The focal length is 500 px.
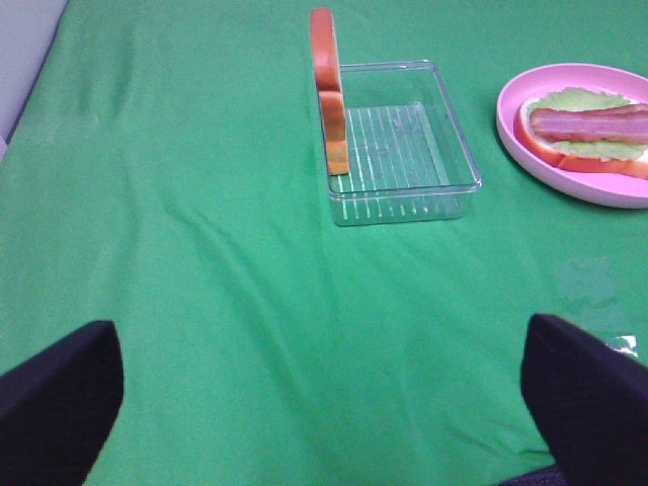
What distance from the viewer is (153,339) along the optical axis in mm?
389

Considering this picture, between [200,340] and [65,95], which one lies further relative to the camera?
[65,95]

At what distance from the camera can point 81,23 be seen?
0.681m

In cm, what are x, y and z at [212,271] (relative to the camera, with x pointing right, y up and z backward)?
(-9.4, -4.4, -42.8)

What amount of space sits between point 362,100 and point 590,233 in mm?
270

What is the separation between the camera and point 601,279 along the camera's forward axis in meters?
0.423

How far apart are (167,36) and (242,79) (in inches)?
5.56

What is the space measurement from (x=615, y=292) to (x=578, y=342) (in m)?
0.369

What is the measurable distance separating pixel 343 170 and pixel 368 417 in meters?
0.237

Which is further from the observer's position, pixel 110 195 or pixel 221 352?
pixel 110 195

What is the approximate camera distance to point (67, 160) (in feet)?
1.688

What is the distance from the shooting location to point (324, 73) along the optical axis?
41.6cm

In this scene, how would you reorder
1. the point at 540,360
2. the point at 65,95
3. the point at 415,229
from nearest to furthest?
the point at 540,360
the point at 415,229
the point at 65,95

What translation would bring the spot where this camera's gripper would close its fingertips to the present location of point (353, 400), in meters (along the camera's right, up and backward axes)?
(0.023, -0.097, -0.238)

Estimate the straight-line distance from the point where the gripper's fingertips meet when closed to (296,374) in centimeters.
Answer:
26.3

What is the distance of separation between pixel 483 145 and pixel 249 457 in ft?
1.236

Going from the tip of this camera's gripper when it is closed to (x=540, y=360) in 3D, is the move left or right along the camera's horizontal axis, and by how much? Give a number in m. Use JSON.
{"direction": "right", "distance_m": 0.049}

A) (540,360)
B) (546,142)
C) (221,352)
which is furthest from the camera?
(546,142)

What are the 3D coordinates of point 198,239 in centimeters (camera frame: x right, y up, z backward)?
(-11.1, -1.7, -45.0)

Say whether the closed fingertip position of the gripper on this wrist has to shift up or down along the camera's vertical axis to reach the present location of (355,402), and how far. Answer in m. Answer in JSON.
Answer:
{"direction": "down", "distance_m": 0.098}

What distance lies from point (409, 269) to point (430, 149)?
15.7cm

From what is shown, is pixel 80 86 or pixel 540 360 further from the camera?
pixel 80 86

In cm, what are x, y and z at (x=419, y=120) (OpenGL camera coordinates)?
(10.8, 11.1, -55.4)

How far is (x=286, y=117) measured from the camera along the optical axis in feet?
1.835

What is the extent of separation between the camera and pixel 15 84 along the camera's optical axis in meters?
0.573

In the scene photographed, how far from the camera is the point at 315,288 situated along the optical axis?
0.418 metres

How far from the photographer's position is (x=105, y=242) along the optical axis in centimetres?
44.8
